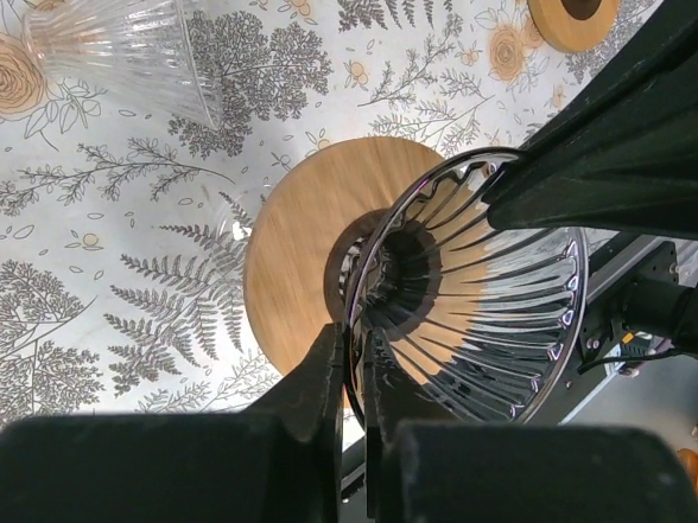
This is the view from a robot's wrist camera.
### What's nearer the camera in this picture, the spot at pixel (667, 177) or the spot at pixel (132, 56)?
the spot at pixel (667, 177)

### Distance from camera to the spot at pixel (162, 185) minus distance to the spot at pixel (559, 263): what is it?
96 millimeters

### Could you estimate how far the spot at pixel (58, 146) is from the camera?
259 millimeters

### Find the depth of the spot at pixel (480, 244).
199 millimeters

### The spot at pixel (247, 218) is less than 200 millimeters from camera, true? (Y/N)
N

### Based on this photo, what's the distance between the spot at pixel (162, 185) and the spot at pixel (559, 263)?
230 millimeters

### Could you tell me how far apart the spot at pixel (480, 244) and the spot at pixel (667, 177) really are?
77 millimeters

